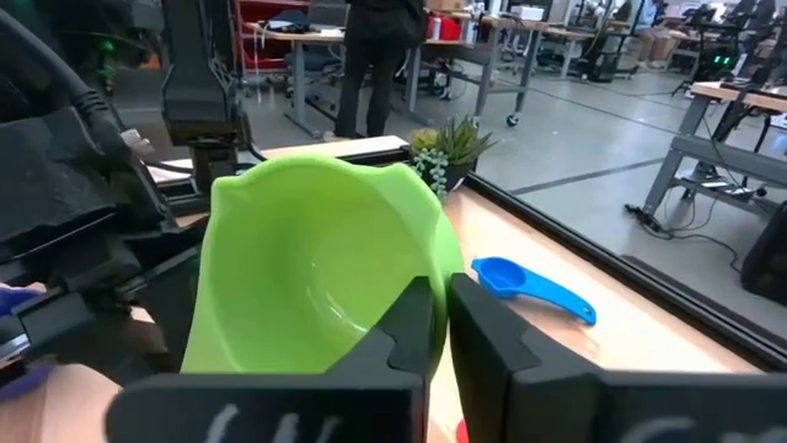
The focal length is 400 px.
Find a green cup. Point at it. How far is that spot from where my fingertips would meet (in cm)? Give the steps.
Where the fingertips would meet: pixel (434, 291), depth ≈ 10.9 cm
Green cup: pixel (328, 228), depth ≈ 14.0 cm
Ahead = object depth − fingertip depth = 14.0 − 10.9 = 3.1 cm
Right of the fingertips ≈ -3.4 cm
Down from the fingertips ≈ -1.7 cm
Straight-line distance = √(ahead² + right² + down²) = √(3.1² + (-3.4)² + (-1.7)²) = 4.9 cm
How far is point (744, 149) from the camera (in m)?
2.243
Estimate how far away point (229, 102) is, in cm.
45.4
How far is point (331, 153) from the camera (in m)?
0.677
